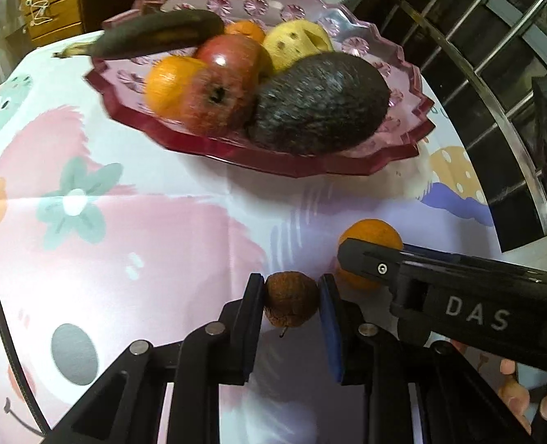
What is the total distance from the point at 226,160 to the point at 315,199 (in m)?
0.10

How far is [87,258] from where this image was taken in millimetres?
130

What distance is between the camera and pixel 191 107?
0.09 m

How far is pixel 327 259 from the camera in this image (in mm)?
167

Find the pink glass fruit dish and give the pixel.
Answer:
[190,149]

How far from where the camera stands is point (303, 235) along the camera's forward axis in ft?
0.56

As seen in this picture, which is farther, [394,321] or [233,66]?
[394,321]

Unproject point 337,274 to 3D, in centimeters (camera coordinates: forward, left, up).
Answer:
(16.5, -4.3, -3.6)

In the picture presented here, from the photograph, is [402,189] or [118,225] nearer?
[118,225]

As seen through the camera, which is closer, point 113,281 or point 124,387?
point 124,387

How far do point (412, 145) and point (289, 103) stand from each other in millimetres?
79

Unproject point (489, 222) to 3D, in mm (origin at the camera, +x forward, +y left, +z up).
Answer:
(234, -272, -2)

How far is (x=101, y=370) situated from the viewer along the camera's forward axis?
0.11 m

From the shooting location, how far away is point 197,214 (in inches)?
6.21

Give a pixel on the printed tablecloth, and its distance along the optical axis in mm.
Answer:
(124,227), 143 mm

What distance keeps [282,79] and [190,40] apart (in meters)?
0.08

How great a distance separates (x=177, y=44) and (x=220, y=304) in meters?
0.16

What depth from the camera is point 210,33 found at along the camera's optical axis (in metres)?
0.13

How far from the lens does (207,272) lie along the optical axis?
0.482 feet
